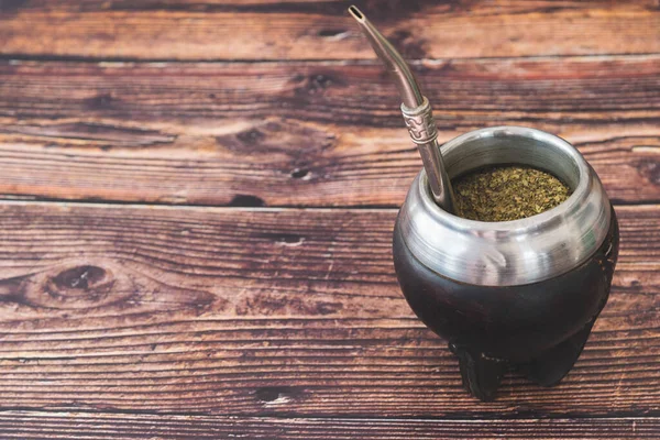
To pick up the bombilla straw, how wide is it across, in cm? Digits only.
1.1
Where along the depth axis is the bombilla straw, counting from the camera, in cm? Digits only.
46.0
